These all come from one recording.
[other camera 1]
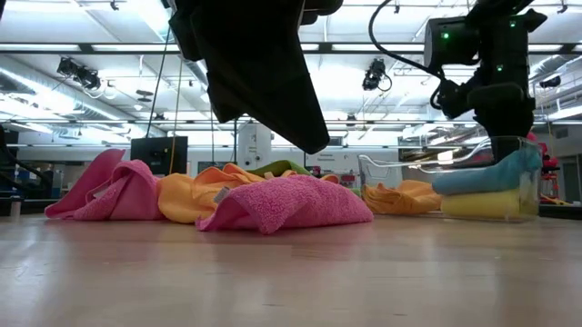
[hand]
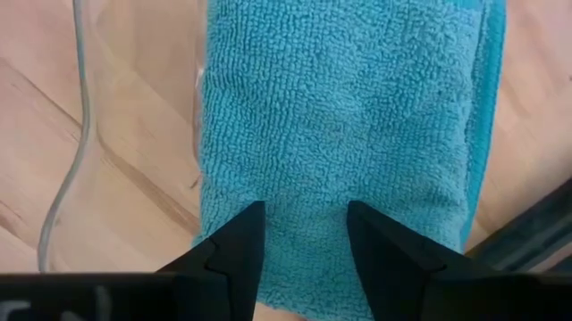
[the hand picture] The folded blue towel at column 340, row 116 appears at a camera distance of 10 cm.
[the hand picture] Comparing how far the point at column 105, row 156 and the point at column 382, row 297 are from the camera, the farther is the point at column 105, row 156.
